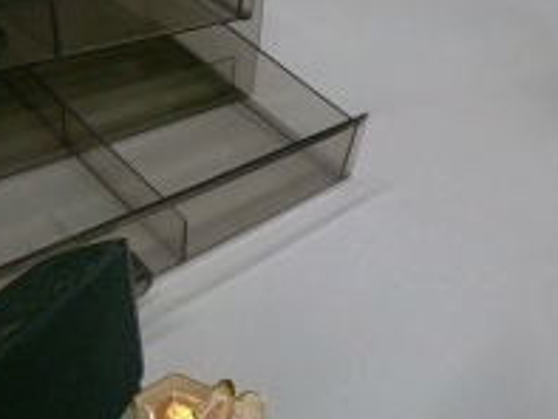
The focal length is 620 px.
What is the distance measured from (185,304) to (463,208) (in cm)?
11.7

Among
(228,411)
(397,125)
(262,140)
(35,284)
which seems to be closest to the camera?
(35,284)

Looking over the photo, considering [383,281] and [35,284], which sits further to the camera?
[383,281]

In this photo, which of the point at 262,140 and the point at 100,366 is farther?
the point at 262,140

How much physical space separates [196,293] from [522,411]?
0.341ft

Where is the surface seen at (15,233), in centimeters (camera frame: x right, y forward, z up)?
(-7.9, 20.2, -0.7)

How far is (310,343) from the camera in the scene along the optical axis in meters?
0.183

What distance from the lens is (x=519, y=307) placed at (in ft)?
0.664

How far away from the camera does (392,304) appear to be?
0.198 meters

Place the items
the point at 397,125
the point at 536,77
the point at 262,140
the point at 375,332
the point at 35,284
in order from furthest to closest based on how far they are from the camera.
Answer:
the point at 536,77 → the point at 397,125 → the point at 262,140 → the point at 375,332 → the point at 35,284

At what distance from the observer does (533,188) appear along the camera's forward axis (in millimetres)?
256

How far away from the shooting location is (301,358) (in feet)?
0.587

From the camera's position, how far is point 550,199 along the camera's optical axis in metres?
0.252

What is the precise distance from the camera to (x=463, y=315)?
19.7 cm

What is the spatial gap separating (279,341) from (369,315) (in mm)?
31

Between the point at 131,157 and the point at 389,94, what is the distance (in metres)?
0.129

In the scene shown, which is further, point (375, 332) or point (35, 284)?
point (375, 332)

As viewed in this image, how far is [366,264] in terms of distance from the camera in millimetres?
210

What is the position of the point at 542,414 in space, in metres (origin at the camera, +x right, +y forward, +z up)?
(0.078, 0.171, -0.061)

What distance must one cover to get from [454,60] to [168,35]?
6.92 inches

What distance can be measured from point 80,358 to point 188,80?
0.187 meters

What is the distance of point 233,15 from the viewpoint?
0.244 m

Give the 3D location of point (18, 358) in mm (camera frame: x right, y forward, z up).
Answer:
(-26, 66, -15)
